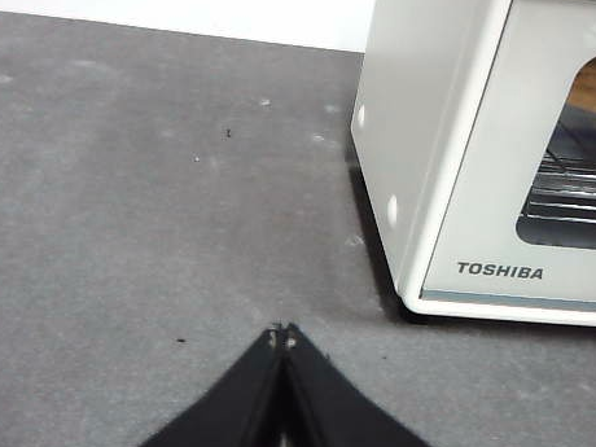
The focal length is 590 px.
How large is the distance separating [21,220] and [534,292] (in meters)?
0.286

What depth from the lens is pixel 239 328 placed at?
295 millimetres

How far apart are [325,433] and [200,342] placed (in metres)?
0.208

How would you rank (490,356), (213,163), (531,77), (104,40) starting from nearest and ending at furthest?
(531,77) < (490,356) < (213,163) < (104,40)

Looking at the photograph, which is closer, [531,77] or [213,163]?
[531,77]

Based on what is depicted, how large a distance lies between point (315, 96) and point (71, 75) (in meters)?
0.231

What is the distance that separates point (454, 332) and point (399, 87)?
132mm

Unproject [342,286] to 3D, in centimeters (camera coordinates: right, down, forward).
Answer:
(2.5, 3.6, 33.2)

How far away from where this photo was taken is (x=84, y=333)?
280 millimetres

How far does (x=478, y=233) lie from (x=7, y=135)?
35.0 cm

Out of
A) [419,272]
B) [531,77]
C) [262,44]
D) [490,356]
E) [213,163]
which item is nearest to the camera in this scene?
[531,77]

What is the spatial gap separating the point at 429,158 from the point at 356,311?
0.099 meters

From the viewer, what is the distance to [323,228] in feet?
1.249

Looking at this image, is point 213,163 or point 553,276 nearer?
point 553,276

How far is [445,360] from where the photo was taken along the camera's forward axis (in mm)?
295

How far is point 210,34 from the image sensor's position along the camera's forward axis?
0.710 m

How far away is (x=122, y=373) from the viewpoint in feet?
0.861

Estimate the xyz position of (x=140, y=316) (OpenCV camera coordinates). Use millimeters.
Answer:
(-79, 47, 294)

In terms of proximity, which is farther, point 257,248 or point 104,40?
point 104,40

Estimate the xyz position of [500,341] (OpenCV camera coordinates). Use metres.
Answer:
(0.106, 0.062, 0.312)

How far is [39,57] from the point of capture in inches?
22.75

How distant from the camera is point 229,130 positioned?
49.0 cm

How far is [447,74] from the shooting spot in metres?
0.241
